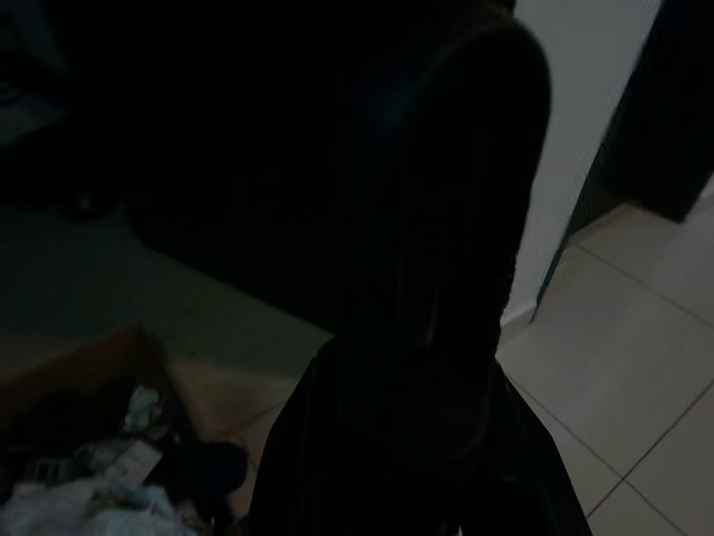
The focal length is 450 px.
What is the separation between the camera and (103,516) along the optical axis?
614 mm

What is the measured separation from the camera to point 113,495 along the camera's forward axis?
2.179 feet

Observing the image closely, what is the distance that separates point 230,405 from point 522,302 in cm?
67.7

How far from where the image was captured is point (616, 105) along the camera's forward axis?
761mm

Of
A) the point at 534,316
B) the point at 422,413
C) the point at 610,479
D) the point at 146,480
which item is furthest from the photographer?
the point at 534,316

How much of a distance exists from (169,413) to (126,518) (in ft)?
0.830

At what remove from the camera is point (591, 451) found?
891mm

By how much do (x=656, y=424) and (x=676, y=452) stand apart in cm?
5.8

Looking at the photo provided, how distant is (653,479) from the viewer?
856 millimetres

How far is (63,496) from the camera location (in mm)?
647

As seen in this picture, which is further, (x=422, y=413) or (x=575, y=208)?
(x=575, y=208)

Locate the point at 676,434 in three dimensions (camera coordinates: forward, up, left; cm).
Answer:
(92.1, -35.2, -66.1)

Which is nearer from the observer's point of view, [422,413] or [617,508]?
[422,413]

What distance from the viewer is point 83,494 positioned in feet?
2.170

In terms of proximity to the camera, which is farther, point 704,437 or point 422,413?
point 704,437

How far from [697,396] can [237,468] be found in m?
0.982

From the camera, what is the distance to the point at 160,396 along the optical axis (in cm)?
87.6

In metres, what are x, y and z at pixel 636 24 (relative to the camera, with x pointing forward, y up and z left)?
(0.656, 0.348, -0.412)

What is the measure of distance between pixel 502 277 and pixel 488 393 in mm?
18

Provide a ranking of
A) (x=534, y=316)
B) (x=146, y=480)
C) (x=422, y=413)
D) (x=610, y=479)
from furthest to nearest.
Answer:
(x=534, y=316) > (x=610, y=479) > (x=146, y=480) > (x=422, y=413)

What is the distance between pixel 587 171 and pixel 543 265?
22.2 centimetres

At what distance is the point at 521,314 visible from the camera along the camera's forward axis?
41.48 inches

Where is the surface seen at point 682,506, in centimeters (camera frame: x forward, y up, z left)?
(82.2, -44.3, -59.8)
